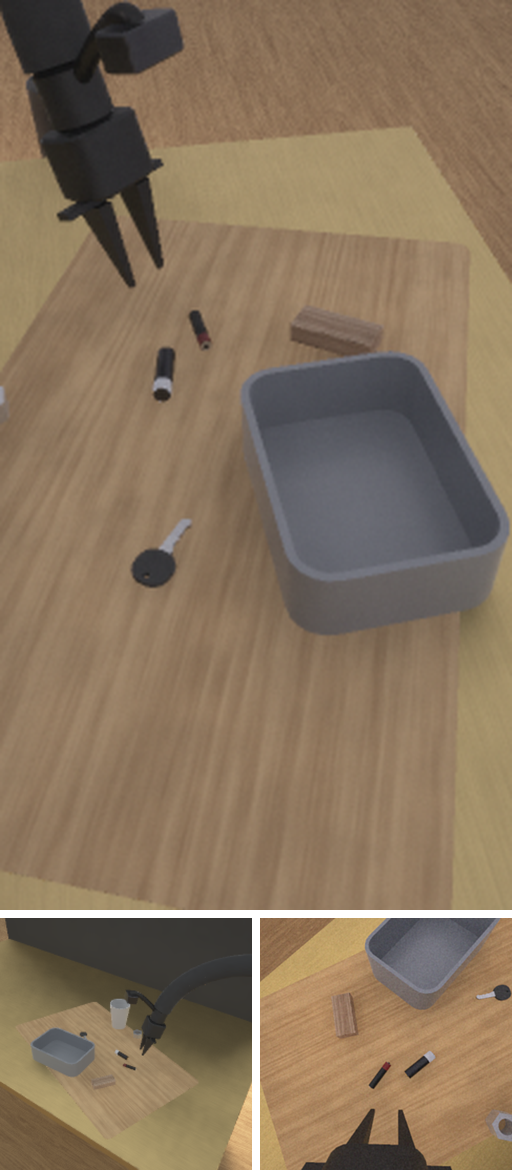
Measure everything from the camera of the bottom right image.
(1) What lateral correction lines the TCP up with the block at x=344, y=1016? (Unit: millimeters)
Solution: 71 mm left
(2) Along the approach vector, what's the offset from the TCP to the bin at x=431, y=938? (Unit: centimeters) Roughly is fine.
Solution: about 12 cm
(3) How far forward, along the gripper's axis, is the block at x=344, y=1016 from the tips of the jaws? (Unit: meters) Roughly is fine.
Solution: about 0.07 m
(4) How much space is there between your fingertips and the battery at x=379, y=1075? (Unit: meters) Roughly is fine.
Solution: about 0.06 m
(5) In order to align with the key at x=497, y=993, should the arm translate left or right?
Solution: right
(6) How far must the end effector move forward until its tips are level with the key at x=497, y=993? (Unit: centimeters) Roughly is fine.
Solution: about 9 cm
